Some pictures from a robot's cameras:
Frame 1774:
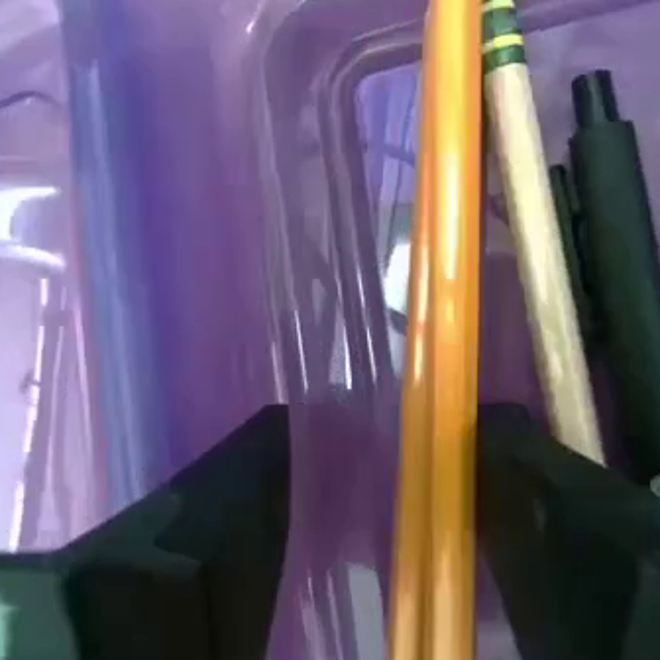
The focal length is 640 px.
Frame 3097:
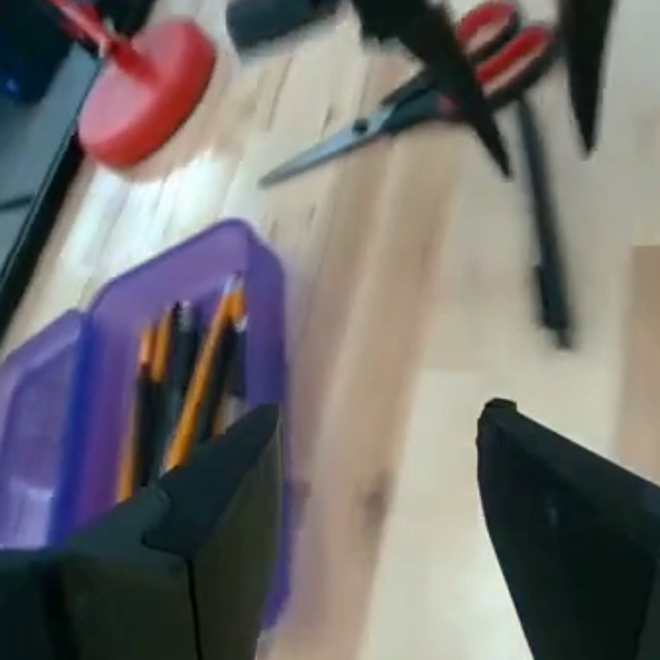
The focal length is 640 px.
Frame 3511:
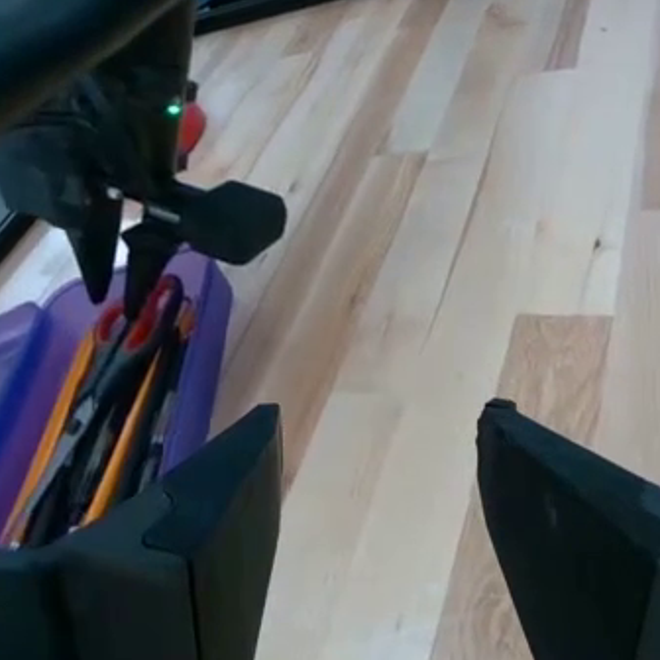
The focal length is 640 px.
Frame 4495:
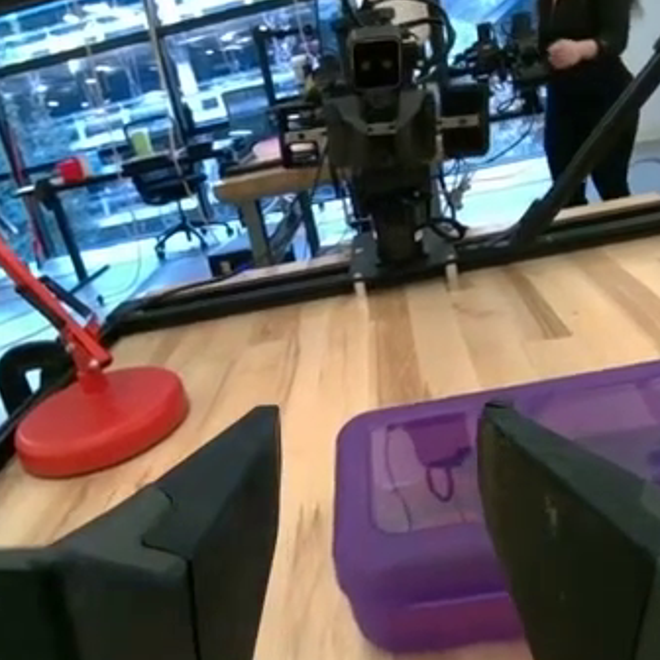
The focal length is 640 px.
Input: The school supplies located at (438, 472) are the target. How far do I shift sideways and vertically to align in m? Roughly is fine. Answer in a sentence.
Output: 0.05 m right and 0.12 m down should do it.
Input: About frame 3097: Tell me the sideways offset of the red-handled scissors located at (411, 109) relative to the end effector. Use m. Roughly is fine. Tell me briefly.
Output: Should be 0.04 m right.
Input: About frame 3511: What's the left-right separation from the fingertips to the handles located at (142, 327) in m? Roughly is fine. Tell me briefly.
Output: 0.13 m left.
